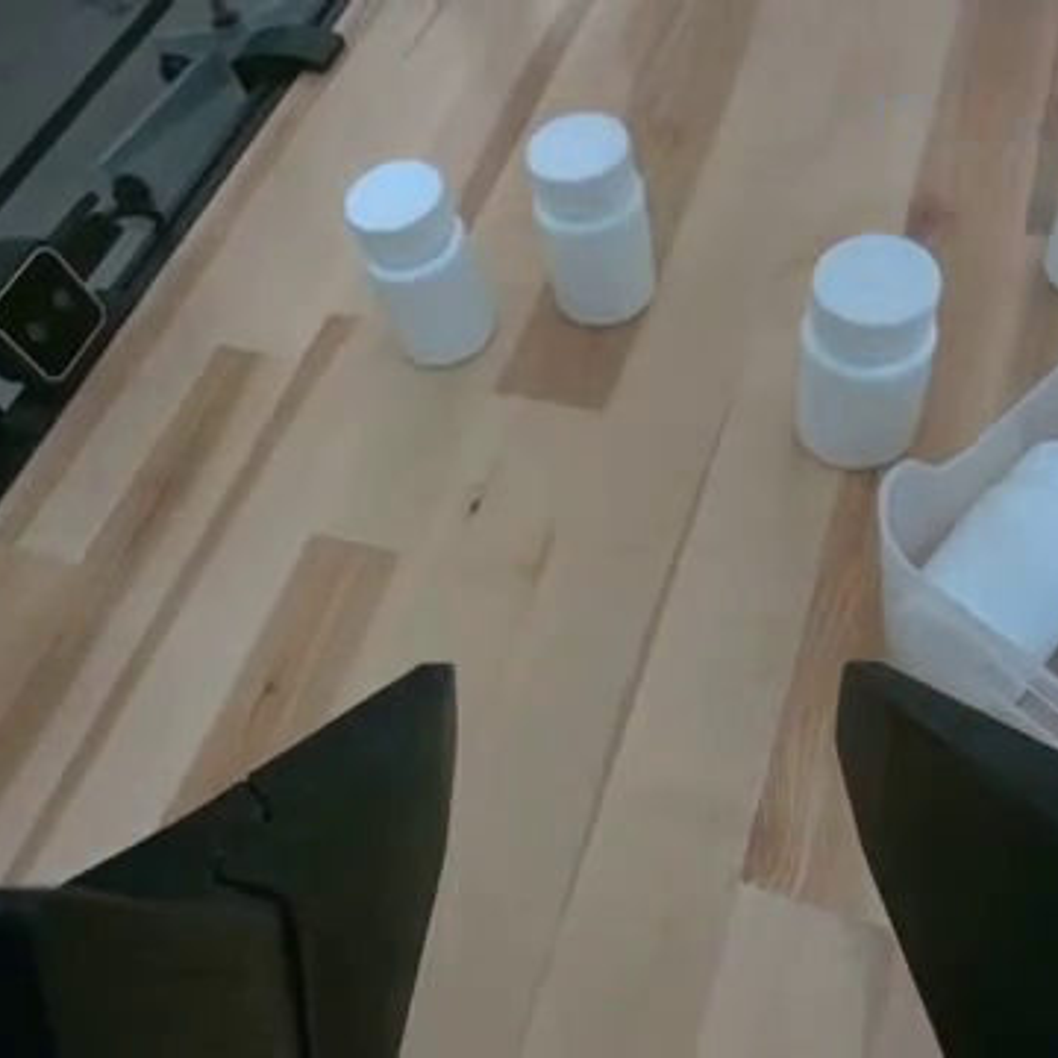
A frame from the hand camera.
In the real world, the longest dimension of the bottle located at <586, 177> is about 76 millimetres.
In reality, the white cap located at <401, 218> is 34 millimetres wide.
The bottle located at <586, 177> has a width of 37 millimetres.
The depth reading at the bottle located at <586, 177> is 317 millimetres.
